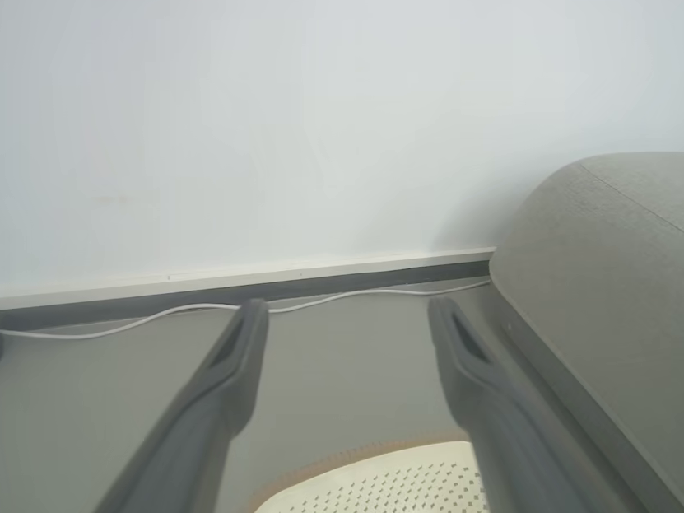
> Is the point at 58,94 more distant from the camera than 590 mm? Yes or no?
no
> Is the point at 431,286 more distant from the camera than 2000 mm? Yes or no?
no
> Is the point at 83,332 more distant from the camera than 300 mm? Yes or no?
yes
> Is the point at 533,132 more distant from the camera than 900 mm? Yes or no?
no
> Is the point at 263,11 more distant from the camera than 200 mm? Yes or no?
yes
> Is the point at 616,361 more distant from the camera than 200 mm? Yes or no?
yes
